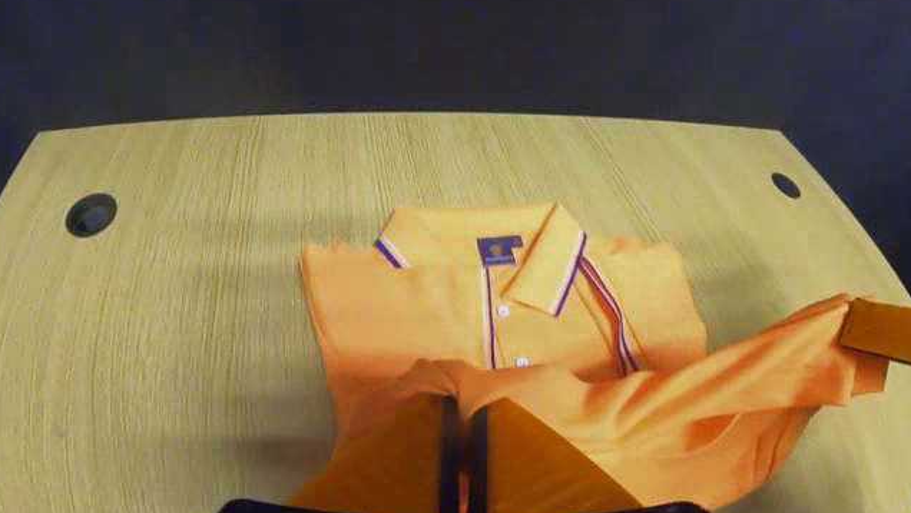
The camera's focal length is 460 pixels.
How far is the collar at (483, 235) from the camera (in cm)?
39.2
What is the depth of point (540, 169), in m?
0.470
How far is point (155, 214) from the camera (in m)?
0.349
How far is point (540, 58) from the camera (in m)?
0.432
